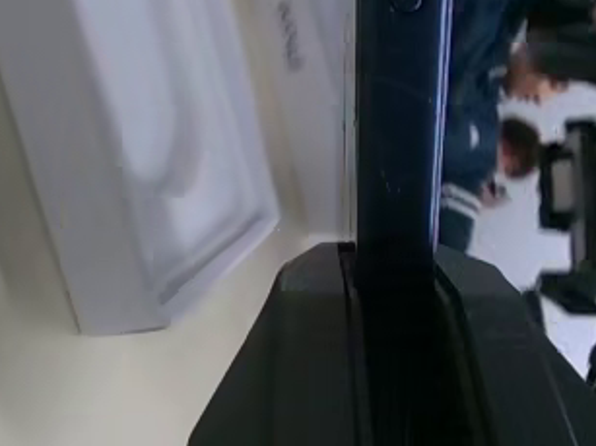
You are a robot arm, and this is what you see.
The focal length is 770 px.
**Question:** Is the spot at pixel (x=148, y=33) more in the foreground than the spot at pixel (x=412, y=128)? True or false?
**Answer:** false

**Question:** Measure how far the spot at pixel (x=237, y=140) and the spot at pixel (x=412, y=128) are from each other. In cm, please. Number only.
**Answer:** 18.9

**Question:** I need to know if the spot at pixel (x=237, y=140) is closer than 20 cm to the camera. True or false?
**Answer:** false

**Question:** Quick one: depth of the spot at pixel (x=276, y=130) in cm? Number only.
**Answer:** 31.2

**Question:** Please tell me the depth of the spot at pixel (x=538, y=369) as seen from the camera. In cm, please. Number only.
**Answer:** 7.0

